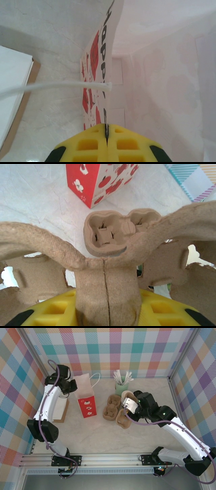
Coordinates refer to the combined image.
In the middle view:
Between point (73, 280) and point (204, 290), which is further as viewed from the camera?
point (73, 280)

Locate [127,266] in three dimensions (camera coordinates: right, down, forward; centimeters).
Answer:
(1.0, 1.0, 6.3)

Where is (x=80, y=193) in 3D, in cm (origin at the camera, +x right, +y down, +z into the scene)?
(-7.8, -15.7, 39.7)

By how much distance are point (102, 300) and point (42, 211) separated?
393 millimetres

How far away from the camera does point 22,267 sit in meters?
0.091

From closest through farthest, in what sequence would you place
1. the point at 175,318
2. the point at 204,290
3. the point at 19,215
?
the point at 175,318, the point at 204,290, the point at 19,215

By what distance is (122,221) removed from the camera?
0.335 metres

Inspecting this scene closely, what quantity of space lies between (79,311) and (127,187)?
491 millimetres

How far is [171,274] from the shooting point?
100 millimetres

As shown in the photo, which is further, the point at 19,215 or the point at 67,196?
the point at 67,196

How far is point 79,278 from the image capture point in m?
0.063

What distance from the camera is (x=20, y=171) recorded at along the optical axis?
408 millimetres

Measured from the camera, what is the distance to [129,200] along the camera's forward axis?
1.528 ft

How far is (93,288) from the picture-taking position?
0.062 m

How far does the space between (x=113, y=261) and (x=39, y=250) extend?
1.32 inches

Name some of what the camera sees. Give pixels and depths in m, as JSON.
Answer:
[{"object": "brown pulp cup carrier", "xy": [108, 278], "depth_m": 0.062}]

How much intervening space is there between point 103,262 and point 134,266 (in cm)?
1.5

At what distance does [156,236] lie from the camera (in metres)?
0.060
